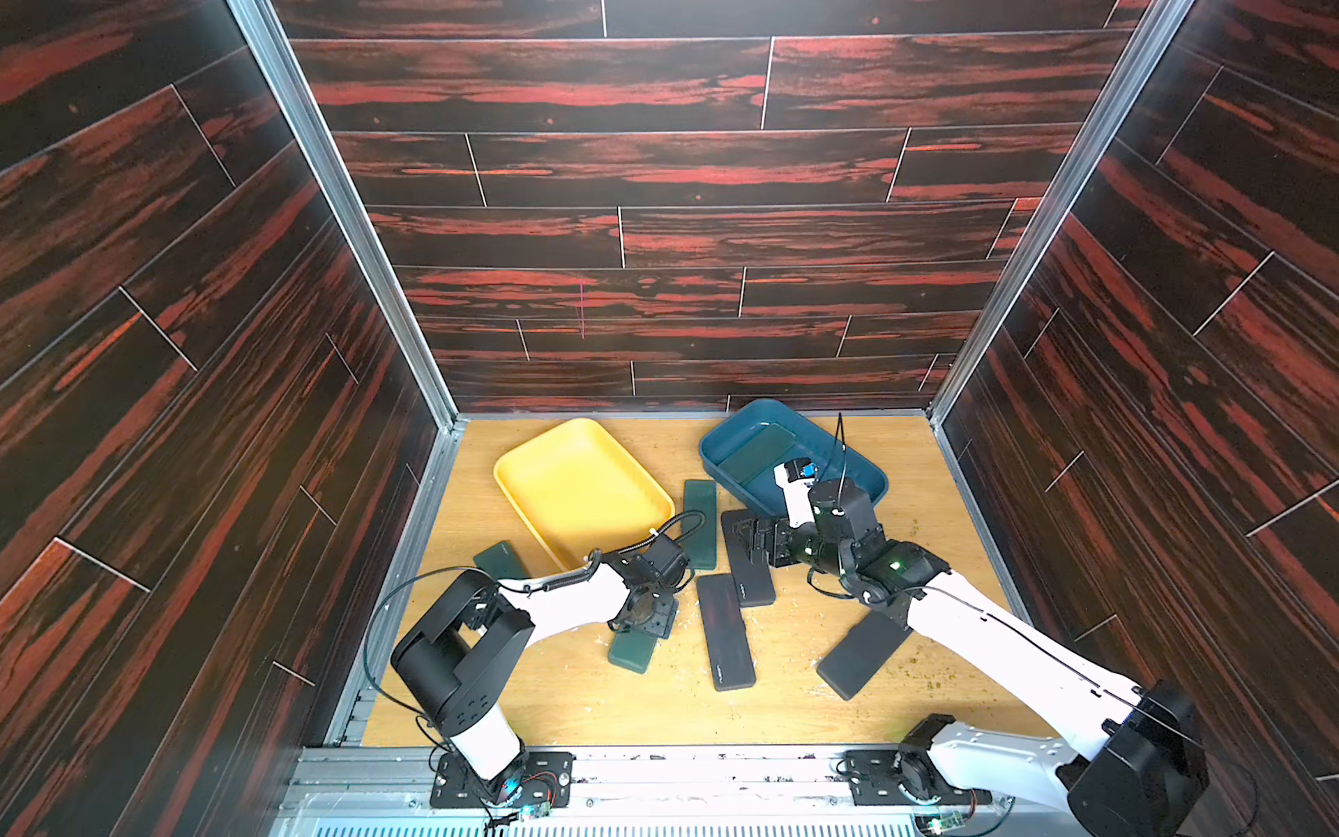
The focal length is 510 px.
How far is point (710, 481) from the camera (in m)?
1.09
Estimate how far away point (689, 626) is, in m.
0.90
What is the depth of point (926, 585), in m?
0.53
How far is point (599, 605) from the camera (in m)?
0.60
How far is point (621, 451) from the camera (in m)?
1.07
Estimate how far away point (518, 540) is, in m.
1.02
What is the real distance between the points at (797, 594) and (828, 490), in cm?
38.8
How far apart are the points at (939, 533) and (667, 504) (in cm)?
54.9
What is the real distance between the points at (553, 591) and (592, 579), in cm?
6.7
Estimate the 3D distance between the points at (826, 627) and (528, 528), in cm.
56.7
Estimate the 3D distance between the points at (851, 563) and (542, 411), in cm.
90.2
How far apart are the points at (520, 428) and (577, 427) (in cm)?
17.6
